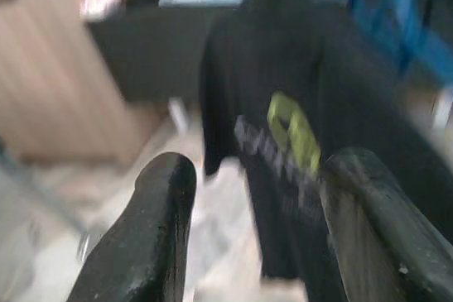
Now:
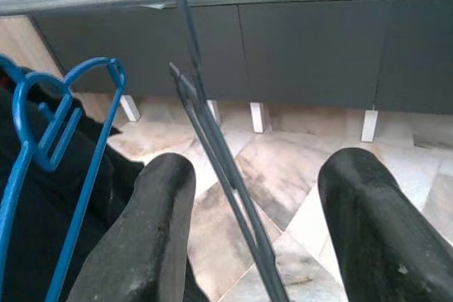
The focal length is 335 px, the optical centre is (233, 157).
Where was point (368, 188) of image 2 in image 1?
on the gripper
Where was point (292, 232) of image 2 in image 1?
hidden
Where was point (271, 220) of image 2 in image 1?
hidden
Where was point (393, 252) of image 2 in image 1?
on the gripper
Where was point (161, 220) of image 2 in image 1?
on the gripper
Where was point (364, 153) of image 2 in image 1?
on the gripper
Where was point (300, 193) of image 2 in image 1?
hidden
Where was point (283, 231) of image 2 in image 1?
hidden
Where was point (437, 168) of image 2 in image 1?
out of view
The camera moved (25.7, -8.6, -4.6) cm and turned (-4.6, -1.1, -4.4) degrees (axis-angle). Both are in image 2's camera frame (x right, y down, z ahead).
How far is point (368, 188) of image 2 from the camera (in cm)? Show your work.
Match in image 1: it moves with the camera, so can't triangulate
Depth ≈ 7.8 cm
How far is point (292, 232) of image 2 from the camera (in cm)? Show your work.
Match in image 1: hidden, so can't triangulate
Depth ≈ 95.8 cm
